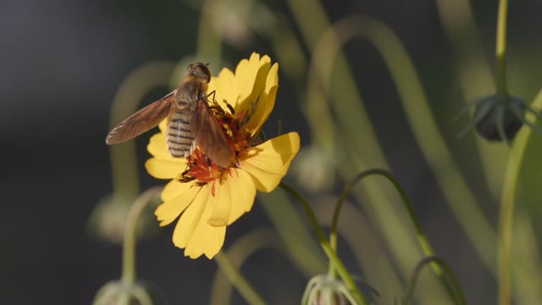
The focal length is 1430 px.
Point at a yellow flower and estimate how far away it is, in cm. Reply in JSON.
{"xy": [218, 184], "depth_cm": 19.7}
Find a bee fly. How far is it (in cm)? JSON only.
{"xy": [181, 119], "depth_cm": 19.8}
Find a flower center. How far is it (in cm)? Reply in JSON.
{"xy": [235, 142], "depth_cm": 19.9}
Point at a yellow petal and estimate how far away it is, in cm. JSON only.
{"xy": [199, 229], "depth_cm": 19.1}
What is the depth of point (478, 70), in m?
0.277
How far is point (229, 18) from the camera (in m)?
0.282
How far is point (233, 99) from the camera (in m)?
0.205
